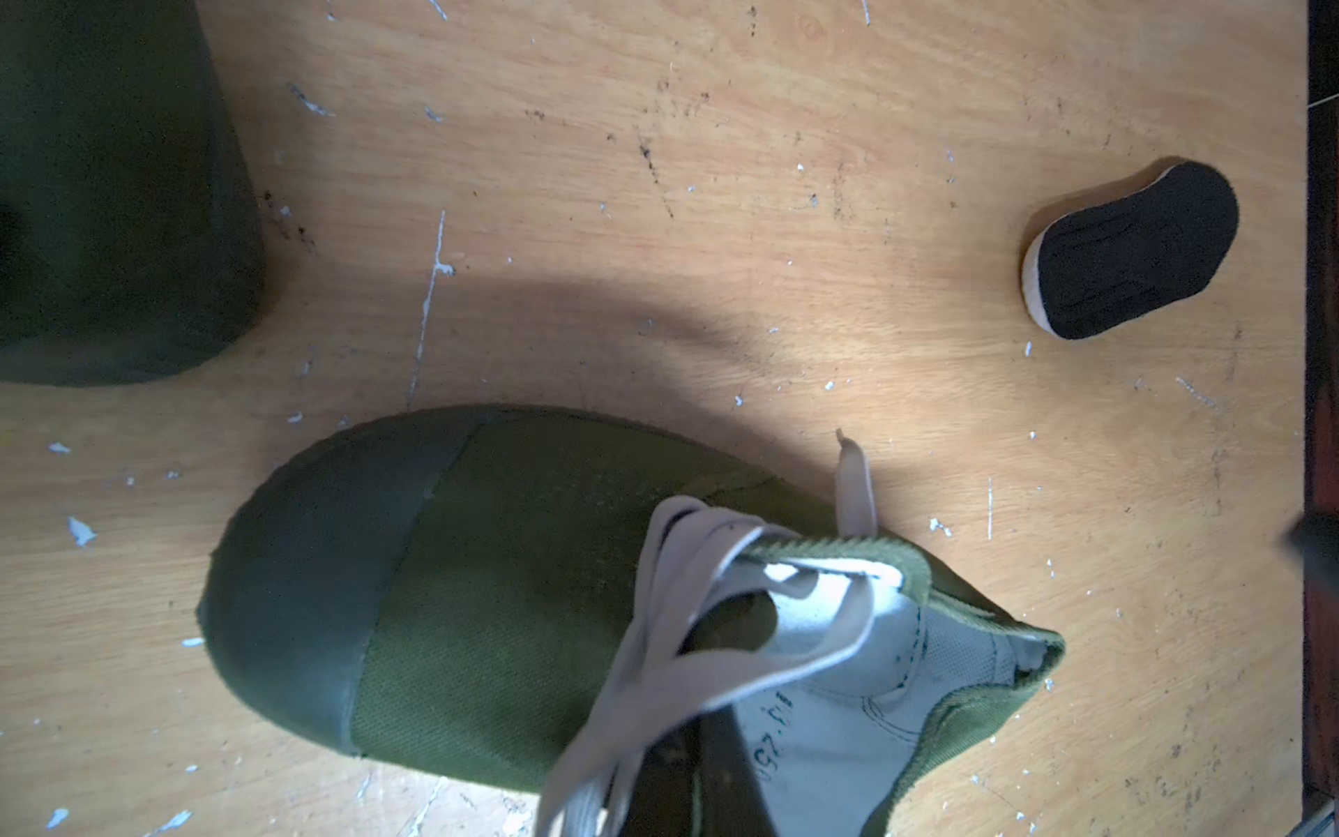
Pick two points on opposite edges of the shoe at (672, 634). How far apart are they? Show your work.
Actual size: about 25.9 cm
Edge pixels: (205, 586), (1048, 674)
Apparent size = sqrt((1048 - 205)^2 + (674 - 586)^2) = 848 px
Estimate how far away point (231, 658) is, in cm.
11.4
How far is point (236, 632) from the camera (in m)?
0.113
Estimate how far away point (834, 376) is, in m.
0.214
